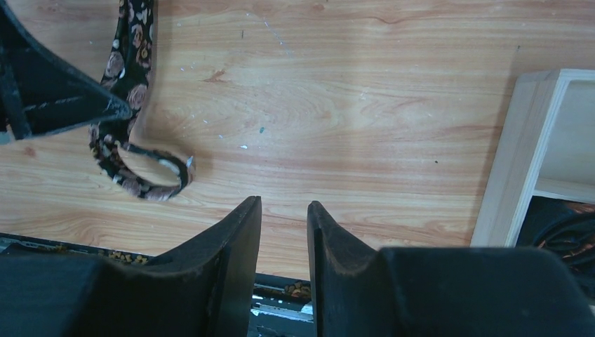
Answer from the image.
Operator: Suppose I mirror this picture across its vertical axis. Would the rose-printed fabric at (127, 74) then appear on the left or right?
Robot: right
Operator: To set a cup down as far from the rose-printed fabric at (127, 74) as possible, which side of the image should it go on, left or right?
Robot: right
